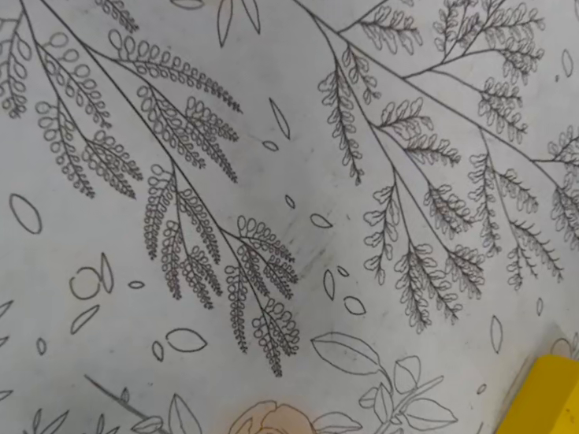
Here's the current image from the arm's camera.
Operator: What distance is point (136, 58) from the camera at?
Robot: 10.9 centimeters
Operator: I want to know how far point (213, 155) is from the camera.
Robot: 11.5 centimeters
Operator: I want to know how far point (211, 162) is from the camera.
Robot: 11.4 centimeters
